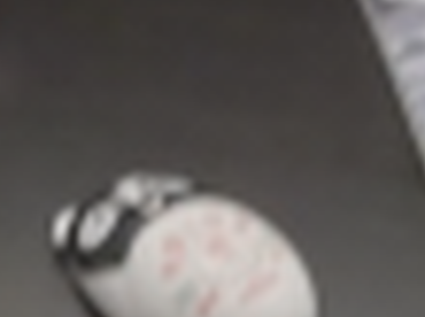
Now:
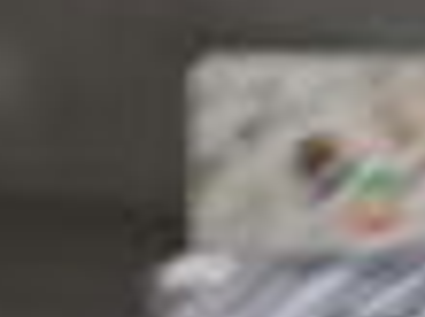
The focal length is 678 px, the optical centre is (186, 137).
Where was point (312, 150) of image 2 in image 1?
out of view
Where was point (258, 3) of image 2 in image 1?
out of view
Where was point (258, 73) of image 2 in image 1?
out of view
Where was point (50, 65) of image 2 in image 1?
out of view
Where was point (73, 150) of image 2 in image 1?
out of view
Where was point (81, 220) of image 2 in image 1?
out of view
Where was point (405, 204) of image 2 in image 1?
out of view
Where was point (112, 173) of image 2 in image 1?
out of view
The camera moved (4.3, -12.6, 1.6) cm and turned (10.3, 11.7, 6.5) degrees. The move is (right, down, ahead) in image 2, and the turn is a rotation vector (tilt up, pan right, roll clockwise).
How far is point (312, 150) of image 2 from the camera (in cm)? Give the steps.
Match in image 1: out of view, so can't triangulate
Depth by eye ≈ 52.2 cm
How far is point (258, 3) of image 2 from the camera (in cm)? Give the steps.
Match in image 1: out of view, so can't triangulate
Depth by eye ≈ 52.9 cm
